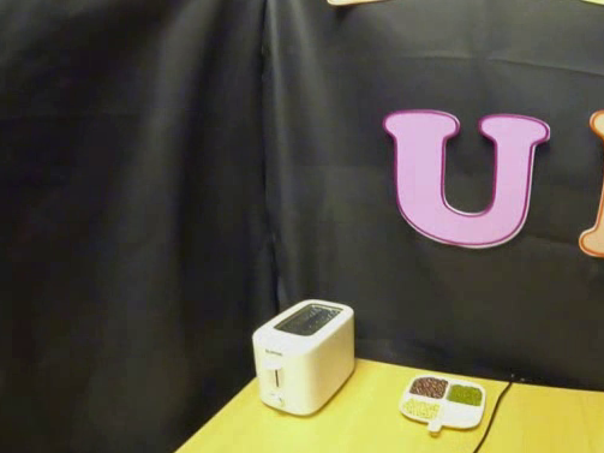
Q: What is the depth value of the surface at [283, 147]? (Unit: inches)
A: about 33.8 in
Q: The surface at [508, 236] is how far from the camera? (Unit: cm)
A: about 62.9 cm
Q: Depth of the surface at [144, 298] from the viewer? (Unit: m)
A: about 0.647 m
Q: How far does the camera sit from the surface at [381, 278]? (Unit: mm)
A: about 783 mm
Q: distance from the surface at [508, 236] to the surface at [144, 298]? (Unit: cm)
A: about 67.4 cm
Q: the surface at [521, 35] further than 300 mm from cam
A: yes
